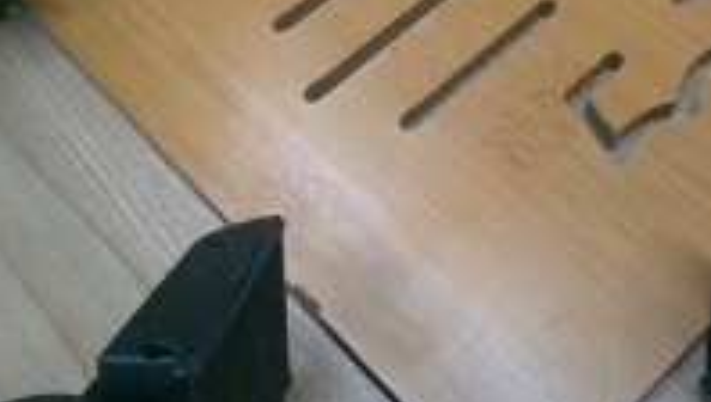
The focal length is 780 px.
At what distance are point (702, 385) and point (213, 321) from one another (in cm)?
6.8

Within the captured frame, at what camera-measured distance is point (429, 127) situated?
124 millimetres

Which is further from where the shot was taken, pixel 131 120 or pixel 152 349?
pixel 131 120

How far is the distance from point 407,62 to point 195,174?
39mm

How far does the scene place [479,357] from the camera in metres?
0.106

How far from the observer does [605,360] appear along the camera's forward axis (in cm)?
10.3

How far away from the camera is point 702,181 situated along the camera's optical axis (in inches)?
4.41

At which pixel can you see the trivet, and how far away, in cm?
[540, 152], 11.9 cm

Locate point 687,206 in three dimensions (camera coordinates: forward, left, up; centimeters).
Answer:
(11.1, -4.9, -0.1)

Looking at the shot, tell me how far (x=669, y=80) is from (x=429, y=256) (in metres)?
0.048

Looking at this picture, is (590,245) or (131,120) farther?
(131,120)

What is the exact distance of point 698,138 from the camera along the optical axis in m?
0.115

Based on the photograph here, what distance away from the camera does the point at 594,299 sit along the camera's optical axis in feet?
0.352

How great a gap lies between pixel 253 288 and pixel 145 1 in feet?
0.273

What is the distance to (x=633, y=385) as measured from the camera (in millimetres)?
101

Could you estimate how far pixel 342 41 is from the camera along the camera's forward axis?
0.134 m

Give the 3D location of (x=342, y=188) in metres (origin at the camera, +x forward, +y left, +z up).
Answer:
(0.121, 0.002, 0.002)

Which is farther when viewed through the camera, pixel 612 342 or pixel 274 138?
pixel 274 138
